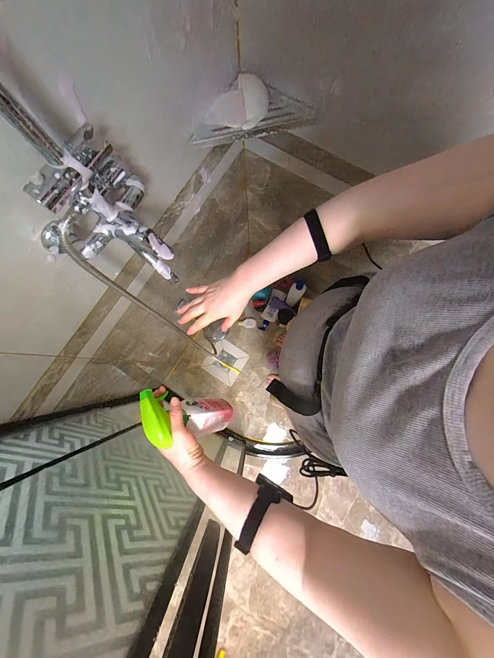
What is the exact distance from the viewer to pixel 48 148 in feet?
0.95

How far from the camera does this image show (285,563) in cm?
33.7

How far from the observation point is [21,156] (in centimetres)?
31.8

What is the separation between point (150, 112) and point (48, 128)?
215 mm

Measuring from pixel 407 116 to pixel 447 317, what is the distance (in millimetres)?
540

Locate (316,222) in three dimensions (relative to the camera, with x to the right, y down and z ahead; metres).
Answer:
(0.111, -0.171, 0.402)

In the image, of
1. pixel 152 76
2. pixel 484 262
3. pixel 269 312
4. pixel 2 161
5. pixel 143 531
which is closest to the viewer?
pixel 484 262

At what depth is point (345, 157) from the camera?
0.64 metres

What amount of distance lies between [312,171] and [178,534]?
1007mm

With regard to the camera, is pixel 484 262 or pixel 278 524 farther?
pixel 278 524

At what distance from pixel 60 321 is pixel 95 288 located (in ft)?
0.33

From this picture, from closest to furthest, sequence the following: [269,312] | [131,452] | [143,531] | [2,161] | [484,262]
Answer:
[484,262] < [2,161] < [143,531] < [131,452] < [269,312]

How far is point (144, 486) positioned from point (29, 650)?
0.36 meters

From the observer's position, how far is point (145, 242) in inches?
17.27

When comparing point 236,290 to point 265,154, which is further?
point 265,154

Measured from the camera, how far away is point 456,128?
1.671 feet

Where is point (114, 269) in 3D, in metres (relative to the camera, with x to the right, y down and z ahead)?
(-0.317, -0.143, 0.604)

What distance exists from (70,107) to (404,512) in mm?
612

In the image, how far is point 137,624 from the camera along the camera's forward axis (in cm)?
38.4

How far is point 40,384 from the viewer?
1.988 ft

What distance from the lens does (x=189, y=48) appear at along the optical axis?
0.45 meters

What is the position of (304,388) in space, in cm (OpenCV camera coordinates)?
(9.8, 10.1, 43.5)

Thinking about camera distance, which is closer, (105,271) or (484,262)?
(484,262)
